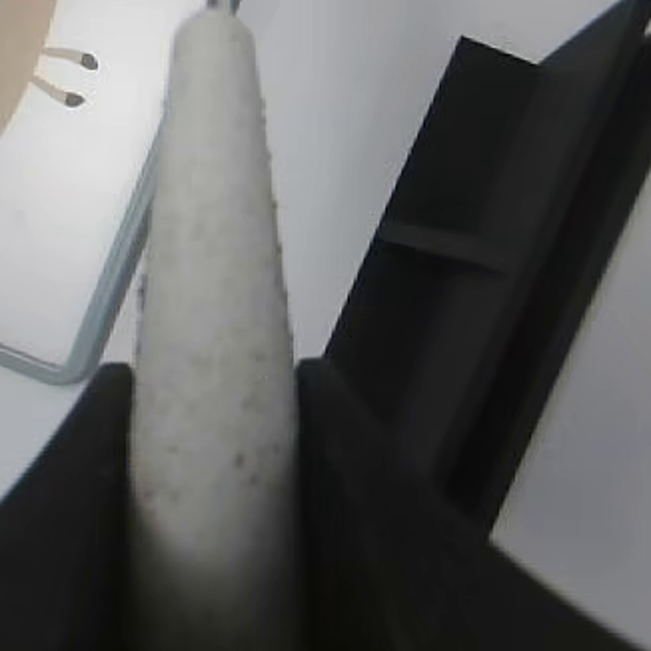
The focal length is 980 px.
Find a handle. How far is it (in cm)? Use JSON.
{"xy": [212, 252], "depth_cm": 10.7}
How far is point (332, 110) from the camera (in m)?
0.371
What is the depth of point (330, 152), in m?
0.371
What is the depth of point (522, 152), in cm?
30.9
